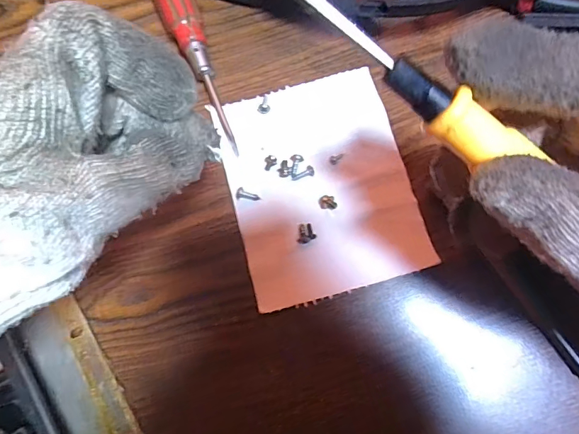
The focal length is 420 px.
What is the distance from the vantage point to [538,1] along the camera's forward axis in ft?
0.84

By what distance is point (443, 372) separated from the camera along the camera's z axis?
237mm

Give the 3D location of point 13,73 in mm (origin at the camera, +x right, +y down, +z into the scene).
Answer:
(-82, -43, 125)

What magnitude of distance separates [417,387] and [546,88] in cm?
17.0

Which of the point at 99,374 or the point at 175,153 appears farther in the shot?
the point at 99,374

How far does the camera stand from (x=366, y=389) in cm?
23.6

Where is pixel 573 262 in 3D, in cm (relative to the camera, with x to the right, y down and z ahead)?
(8.8, 1.4, 13.2)

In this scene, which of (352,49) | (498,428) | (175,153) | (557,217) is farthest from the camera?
(352,49)

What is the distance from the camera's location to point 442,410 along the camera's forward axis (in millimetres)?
234

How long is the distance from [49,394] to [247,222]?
14.3 centimetres

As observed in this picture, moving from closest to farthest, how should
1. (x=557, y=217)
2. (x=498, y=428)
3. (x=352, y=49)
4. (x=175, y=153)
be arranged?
(x=557, y=217) < (x=175, y=153) < (x=498, y=428) < (x=352, y=49)

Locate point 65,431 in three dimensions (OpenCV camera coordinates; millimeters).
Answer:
(-121, 116, 231)

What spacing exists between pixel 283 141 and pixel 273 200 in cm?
3.7

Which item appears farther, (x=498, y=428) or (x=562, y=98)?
(x=498, y=428)

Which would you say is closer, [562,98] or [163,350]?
[562,98]

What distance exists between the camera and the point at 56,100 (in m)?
0.13

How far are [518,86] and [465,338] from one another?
15.0 cm

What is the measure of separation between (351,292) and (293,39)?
169 millimetres

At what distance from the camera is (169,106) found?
0.17 metres

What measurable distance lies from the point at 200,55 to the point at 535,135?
19.7 cm

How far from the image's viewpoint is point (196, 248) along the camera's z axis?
0.832 feet

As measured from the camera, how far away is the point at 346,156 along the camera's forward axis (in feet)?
0.84

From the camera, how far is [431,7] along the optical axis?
0.778 feet
